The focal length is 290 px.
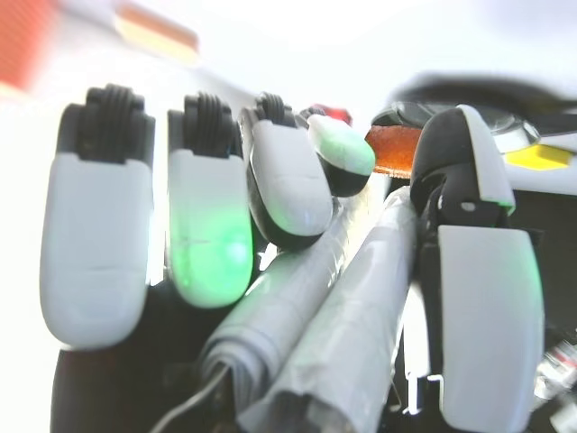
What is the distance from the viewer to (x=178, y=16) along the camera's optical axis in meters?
0.211

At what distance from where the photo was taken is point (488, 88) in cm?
21.4

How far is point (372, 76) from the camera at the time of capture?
0.241 meters

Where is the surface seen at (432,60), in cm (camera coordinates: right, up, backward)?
(10.1, 12.2, -19.8)

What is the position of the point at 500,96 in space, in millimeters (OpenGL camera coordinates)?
(169, 108, -220)

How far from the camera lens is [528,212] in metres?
0.528

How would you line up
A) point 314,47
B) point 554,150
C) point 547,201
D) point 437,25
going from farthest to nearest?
point 547,201 → point 554,150 → point 314,47 → point 437,25

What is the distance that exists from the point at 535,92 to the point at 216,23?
24.5 cm

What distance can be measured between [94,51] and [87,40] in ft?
0.035

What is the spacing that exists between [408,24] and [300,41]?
81mm

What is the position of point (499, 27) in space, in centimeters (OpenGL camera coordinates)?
(11.7, 11.4, -14.9)

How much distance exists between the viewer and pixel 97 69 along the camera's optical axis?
266 millimetres

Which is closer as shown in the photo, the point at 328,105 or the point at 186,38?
the point at 186,38

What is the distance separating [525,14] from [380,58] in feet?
0.308

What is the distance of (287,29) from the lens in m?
0.202

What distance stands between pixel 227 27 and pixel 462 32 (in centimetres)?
16.4

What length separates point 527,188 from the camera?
1.687ft

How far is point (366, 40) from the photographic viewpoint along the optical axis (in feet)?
0.634

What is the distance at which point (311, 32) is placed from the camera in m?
0.200

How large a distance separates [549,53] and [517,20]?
0.126 ft

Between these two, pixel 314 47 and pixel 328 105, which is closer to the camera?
pixel 314 47

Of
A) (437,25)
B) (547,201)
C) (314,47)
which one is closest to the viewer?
(437,25)

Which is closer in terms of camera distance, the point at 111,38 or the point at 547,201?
the point at 111,38
